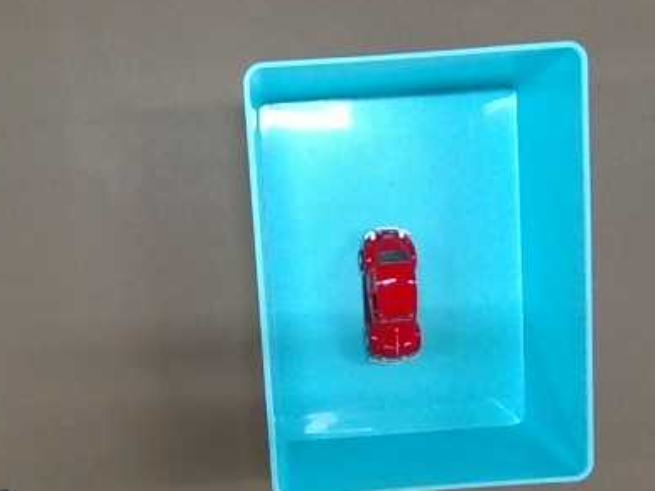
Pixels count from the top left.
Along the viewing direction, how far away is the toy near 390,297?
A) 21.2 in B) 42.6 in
A) 21.2 in
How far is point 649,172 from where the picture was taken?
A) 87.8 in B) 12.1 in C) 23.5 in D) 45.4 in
C) 23.5 in
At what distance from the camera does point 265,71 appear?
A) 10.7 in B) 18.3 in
B) 18.3 in
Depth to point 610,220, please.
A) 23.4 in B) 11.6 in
A) 23.4 in
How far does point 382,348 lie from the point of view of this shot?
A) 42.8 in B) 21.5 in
B) 21.5 in
